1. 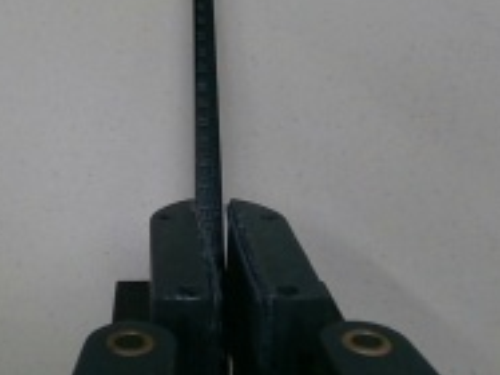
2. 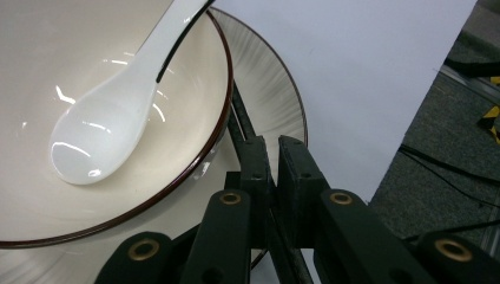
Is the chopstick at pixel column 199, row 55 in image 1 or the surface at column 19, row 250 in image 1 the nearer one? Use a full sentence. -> Looking at the chopstick at pixel column 199, row 55 in image 1 and the surface at column 19, row 250 in image 1, the camera sits closer to the surface at column 19, row 250 in image 1.
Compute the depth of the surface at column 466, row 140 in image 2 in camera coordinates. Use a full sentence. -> Looking through the camera, the surface at column 466, row 140 in image 2 is about 90.7 centimetres away.
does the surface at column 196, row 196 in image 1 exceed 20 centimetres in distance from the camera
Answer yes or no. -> No.
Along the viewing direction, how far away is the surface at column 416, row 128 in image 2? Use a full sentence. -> In camera coordinates, the surface at column 416, row 128 in image 2 has a depth of 91.1 centimetres.
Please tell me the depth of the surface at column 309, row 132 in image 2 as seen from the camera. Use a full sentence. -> The picture puts the surface at column 309, row 132 in image 2 at a depth of 16.8 centimetres.
